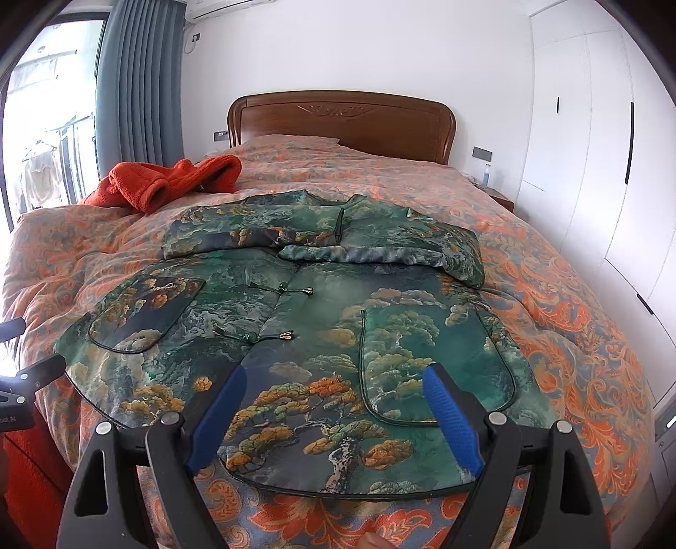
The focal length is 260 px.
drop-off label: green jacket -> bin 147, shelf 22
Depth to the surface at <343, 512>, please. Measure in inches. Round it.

5 inches

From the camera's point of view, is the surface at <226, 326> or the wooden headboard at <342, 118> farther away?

the wooden headboard at <342, 118>

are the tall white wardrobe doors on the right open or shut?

They're shut.

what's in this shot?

A bedroom seen past a gripper's open jaws, with a green landscape-print jacket laid out on a bed with orange and grey paisley bedding.

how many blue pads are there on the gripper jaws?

There are two blue pads, one on each jaw.

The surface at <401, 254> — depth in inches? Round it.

13 inches

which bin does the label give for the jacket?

Bin 147

